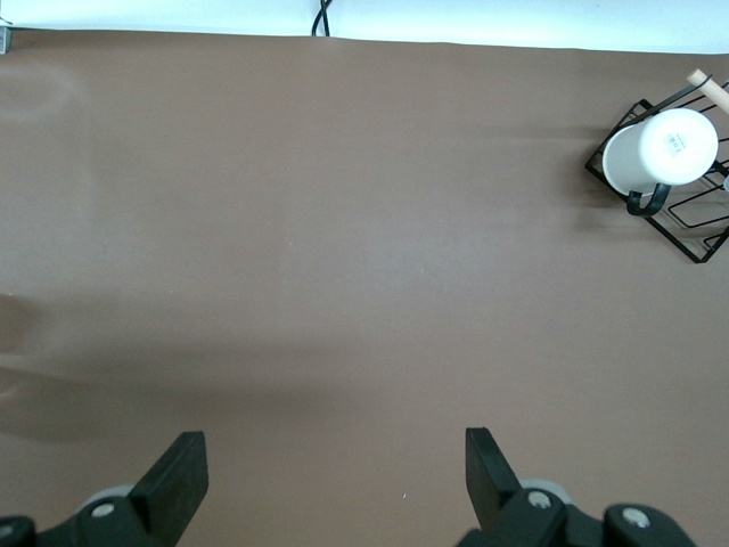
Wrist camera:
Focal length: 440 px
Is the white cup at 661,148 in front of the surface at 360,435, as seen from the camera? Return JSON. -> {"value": true}
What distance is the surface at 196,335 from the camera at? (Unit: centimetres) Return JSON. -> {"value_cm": 62.7}
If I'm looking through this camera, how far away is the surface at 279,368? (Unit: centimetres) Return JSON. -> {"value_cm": 62.8}
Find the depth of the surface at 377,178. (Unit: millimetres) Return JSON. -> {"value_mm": 635}
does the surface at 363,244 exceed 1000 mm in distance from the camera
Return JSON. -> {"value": false}
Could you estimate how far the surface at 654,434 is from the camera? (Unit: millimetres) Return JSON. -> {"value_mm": 635}
